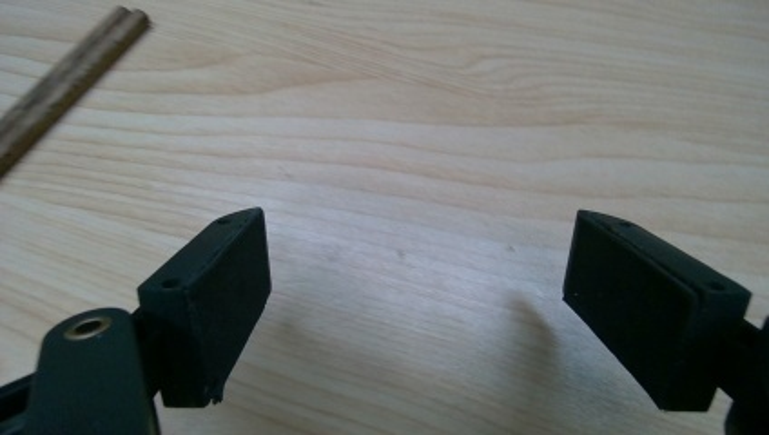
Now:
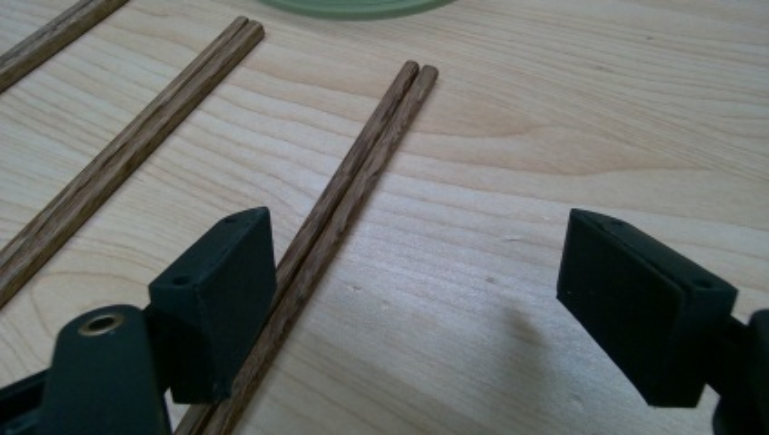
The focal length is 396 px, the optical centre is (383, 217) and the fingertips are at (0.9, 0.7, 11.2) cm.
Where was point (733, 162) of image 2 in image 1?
[400, 70]
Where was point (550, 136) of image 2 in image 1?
[243, 63]
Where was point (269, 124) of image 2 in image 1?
out of view
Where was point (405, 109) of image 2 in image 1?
[98, 49]
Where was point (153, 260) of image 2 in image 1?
out of view
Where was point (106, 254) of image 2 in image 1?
out of view
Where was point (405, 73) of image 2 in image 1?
[110, 18]
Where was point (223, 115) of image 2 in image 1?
out of view
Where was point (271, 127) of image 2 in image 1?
out of view
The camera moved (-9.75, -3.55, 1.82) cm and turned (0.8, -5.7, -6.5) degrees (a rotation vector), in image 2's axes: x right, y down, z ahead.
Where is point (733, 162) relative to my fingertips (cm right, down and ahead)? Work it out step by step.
Same point in image 1: (400, 70)
Lens distortion: small
Without the rotation = (400, 70) rotated by (-0.8, 5.7, 6.5) degrees = (456, 80)
Parallax in x = 456 - 733 = -277 px
Pixels from centre = 456 - 383 = 73 px
Depth = (focal length * move right - pixels from centre * move ahead) / parallax = (396 * (-9.75) - 73 * 1.82) / (-277) = (-3861 - 132.86) / (-277) = -3993.86 / (-277) = 14.4 cm
Right of the camera: about 12.9 cm
Down from the camera: about -2.0 cm
From the fingertips = (right, down, depth) - fingertips = (12.9, -2.0, 14.4) - (0.9, 0.7, 11.2) = (12.0, -2.7, 3.2) cm
Would the fingertips close on that exact spot? no
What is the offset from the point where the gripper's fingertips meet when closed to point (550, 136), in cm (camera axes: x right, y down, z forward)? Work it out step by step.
Same point in image 1: (243, 63)
Lens distortion: small
Without the rotation = (243, 63) rotated by (-0.8, 5.7, 6.5) degrees = (304, 61)
Parallax in x = 304 - 550 = -246 px
Pixels from centre = 304 - 383 = -79 px
Depth = (focal length * move right - pixels from centre * move ahead) / parallax = (396 * (-9.75) - (-79) * 1.82) / (-246) = (-3861 - (-143.78)) / (-246) = -3717.22 / (-246) = 15.1 cm
Right of the camera = (x - centre x) * depth / focal length = (550 - 383) * 15.1 / 396 = 6.4 cm
Down from the camera = (y - centre y) * depth / focal length = (136 - 217) * 15.1 / 396 = -3.1 cm
From the fingertips = (right, down, depth) - fingertips = (6.4, -3.1, 15.1) - (0.9, 0.7, 11.2) = (5.5, -3.8, 3.9) cm
Would the fingertips close on that exact spot? no
